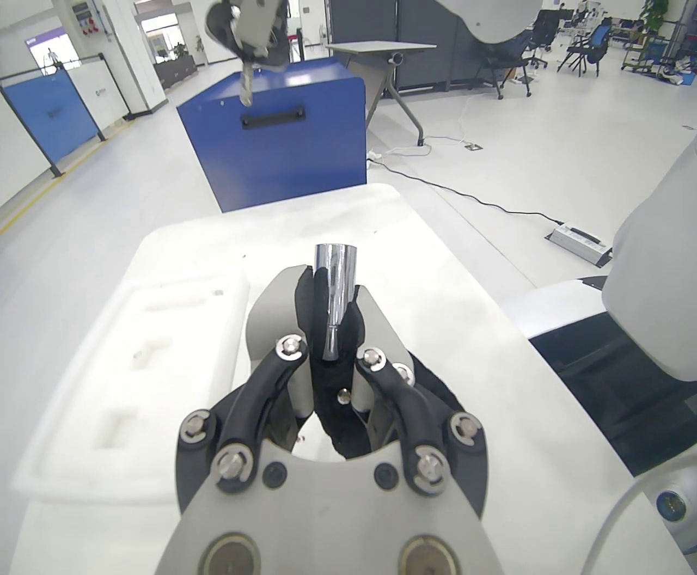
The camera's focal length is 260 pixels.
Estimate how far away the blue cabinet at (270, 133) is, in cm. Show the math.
Actual span: about 40.0 cm
Edges: (194, 149), (364, 115)
Span in pixels = sqrt((364 - 194)^2 + (149 - 115)^2) = 173 px
Depth = focal length * actual span / span in pixels = 260 * 40.0 / 173 = 60.1 cm
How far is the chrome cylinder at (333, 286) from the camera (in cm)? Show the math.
Actual span: about 5.0 cm
Edges: (330, 360), (336, 244)
Span in pixels = sqrt((336 - 330)^2 + (360 - 244)^2) = 116 px
Depth = focal length * actual span / span in pixels = 260 * 5.0 / 116 = 11.2 cm
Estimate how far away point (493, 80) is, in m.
3.334
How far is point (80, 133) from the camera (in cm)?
347.8
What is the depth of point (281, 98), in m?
0.539
